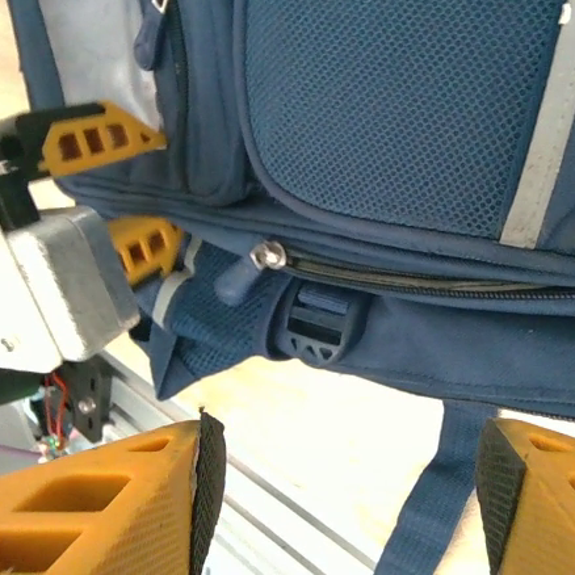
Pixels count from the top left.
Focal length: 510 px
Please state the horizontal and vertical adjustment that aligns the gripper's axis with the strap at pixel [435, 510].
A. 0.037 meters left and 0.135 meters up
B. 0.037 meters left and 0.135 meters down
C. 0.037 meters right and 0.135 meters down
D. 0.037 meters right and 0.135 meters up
C
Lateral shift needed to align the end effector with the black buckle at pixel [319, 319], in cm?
1.4 centimeters left.
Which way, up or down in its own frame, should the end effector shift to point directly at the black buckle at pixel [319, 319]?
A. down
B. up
A
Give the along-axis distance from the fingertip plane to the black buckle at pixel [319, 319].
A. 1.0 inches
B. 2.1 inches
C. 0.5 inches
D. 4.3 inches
D
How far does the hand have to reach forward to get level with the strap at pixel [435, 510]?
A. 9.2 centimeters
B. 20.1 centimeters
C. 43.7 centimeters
A
